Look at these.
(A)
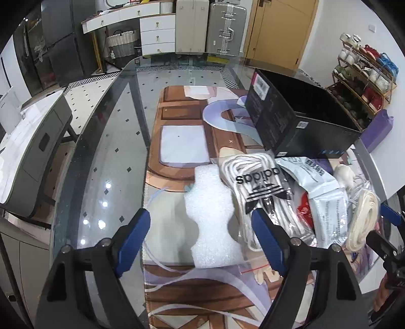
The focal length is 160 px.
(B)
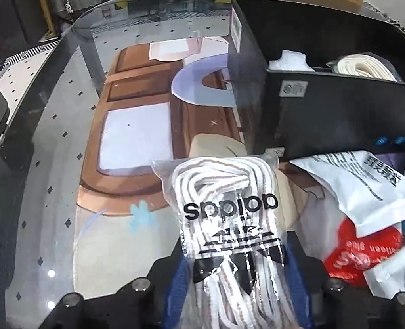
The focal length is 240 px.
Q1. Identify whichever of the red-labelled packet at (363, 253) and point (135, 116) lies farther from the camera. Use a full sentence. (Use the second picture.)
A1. Of the two, the red-labelled packet at (363, 253) and point (135, 116), the farther is point (135, 116).

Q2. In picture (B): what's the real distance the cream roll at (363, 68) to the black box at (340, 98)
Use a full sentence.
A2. The black box at (340, 98) lies at a distance from the cream roll at (363, 68) of about 0.121 m.

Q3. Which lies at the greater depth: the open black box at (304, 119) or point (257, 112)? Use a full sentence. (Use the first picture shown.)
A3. Of the open black box at (304, 119) and point (257, 112), the more distant from the viewpoint is point (257, 112).

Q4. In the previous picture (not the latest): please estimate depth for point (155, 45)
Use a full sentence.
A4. Point (155, 45) lies at roughly 1.125 m from the camera.

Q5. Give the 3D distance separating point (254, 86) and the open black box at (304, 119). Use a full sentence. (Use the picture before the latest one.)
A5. A string stretched from point (254, 86) to the open black box at (304, 119) would measure 0.101 m.

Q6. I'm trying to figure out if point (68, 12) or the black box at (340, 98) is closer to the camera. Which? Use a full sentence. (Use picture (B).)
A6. Of point (68, 12) and the black box at (340, 98), the one in front from the camera's view is the black box at (340, 98).

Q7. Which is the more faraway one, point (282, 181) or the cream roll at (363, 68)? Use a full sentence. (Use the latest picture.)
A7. Comparing the cream roll at (363, 68) and point (282, 181), the more distant object is the cream roll at (363, 68).

